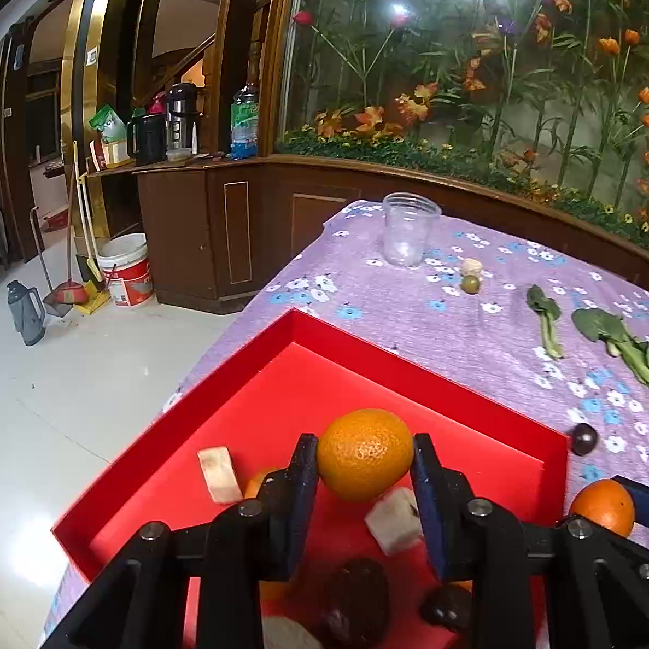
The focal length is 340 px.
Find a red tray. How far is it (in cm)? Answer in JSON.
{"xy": [304, 373], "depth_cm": 25.6}
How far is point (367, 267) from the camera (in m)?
0.429
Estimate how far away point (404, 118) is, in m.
1.031
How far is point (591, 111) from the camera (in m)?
0.852
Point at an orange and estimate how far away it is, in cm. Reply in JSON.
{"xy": [364, 451], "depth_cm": 10.3}
